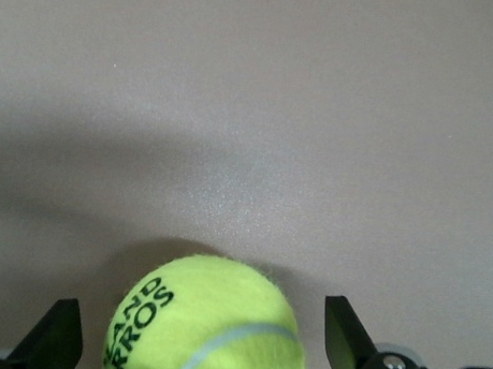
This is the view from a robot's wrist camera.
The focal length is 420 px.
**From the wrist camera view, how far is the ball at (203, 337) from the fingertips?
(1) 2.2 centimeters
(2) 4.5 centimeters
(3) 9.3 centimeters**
(2) 4.5 centimeters

